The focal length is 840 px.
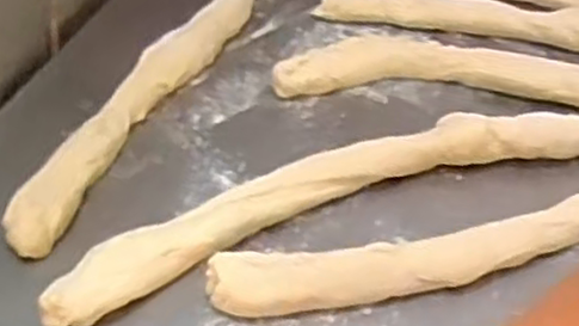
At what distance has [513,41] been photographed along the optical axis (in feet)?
3.082

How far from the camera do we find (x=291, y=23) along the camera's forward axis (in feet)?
3.232

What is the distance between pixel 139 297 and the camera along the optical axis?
68.5 cm

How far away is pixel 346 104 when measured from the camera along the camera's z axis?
0.880 meters

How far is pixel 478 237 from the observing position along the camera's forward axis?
69.7cm

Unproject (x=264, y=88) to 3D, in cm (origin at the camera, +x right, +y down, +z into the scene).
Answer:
(-2.6, -7.8, 89.0)

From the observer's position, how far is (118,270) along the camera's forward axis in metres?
0.673

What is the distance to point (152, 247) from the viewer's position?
688 mm

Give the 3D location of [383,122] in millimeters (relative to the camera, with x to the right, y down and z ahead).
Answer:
(98, -42, 872)

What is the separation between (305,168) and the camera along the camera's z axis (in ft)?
2.500

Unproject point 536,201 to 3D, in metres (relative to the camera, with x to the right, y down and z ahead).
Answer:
(0.231, 0.036, 0.772)

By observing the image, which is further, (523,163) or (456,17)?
(456,17)

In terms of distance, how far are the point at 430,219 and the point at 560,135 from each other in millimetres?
154

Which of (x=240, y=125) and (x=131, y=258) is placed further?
(x=240, y=125)

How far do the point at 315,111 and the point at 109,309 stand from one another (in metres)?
0.312

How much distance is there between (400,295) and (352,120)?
0.790ft

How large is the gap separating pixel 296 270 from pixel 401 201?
148mm

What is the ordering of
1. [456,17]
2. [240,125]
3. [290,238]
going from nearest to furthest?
1. [290,238]
2. [240,125]
3. [456,17]

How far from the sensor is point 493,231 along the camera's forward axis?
697 millimetres

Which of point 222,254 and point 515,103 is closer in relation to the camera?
point 222,254

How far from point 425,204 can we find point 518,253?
105 mm

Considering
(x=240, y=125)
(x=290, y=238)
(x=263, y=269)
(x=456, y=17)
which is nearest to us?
(x=263, y=269)

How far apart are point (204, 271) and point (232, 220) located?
0.175 feet
